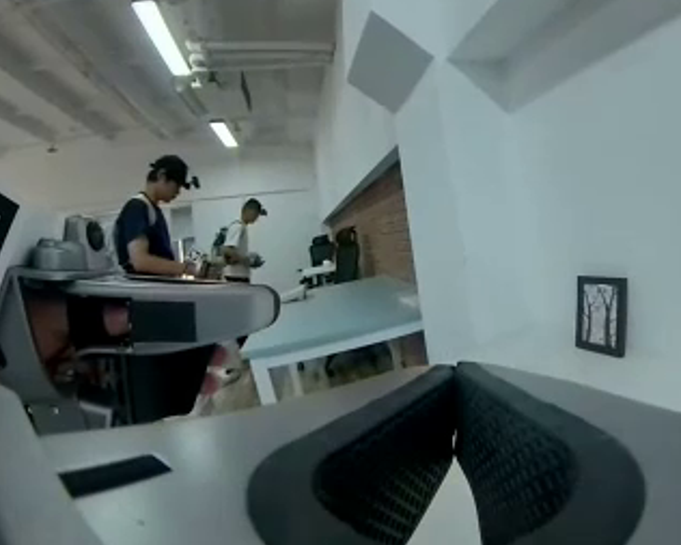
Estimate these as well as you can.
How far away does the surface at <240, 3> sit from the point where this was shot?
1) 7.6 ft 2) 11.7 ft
1)

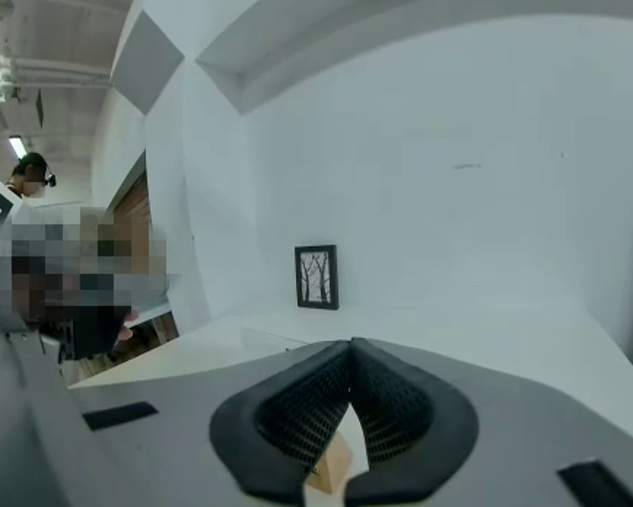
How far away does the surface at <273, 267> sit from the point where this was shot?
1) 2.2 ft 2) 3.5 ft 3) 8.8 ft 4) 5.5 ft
1)

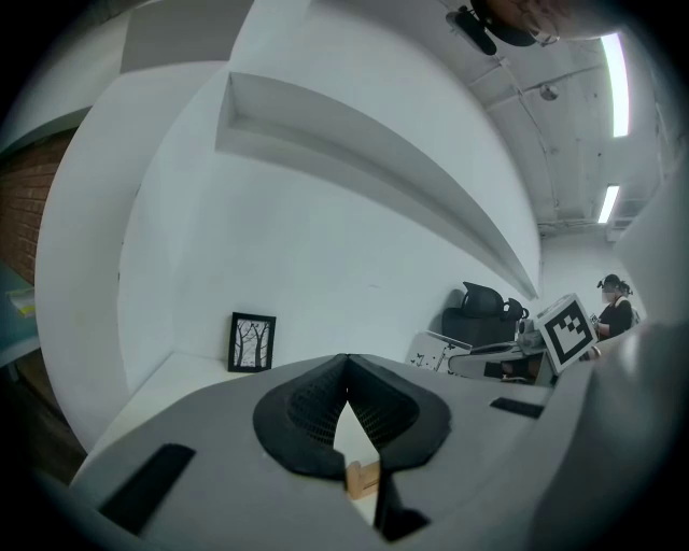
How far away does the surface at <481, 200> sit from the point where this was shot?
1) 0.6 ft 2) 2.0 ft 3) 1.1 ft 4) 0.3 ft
2)

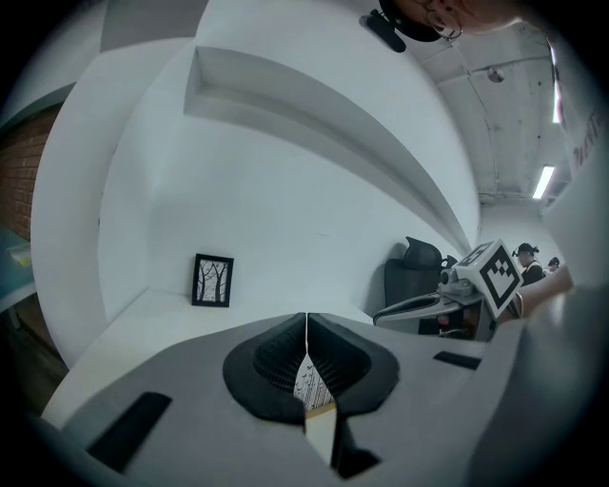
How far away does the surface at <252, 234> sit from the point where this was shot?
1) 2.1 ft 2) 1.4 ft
2)

